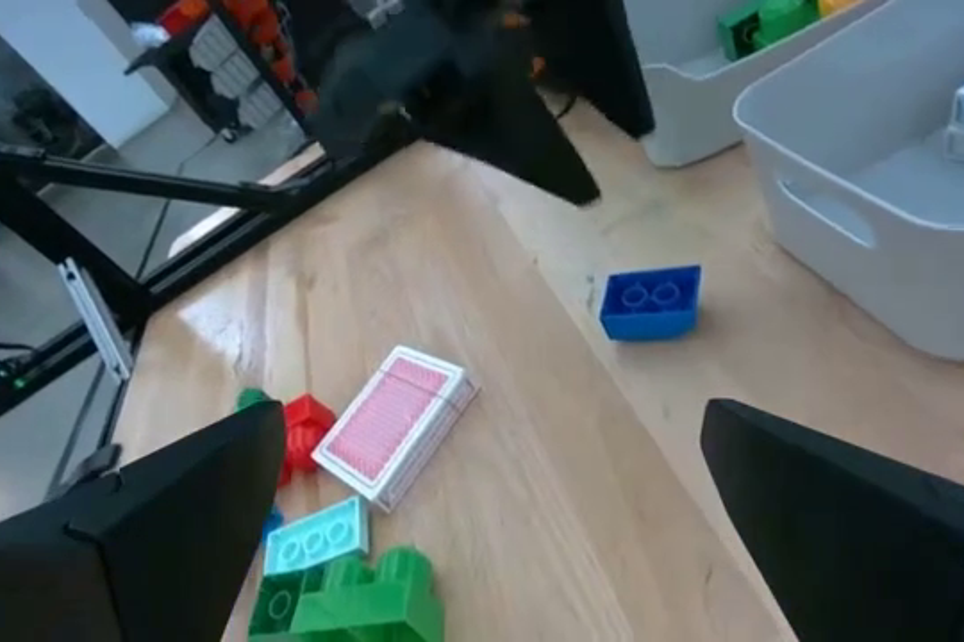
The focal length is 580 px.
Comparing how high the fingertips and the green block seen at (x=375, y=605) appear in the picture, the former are higher.
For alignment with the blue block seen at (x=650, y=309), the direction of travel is right.
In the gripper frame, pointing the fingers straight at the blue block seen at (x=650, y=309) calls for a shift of 10.1 cm to the right and 4.2 cm down.
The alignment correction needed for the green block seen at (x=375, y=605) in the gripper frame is 3.7 cm to the left and 14.6 cm down.
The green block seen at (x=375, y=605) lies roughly 17.8 cm from the fingertips.
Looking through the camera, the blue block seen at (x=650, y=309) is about 30.0 cm away.
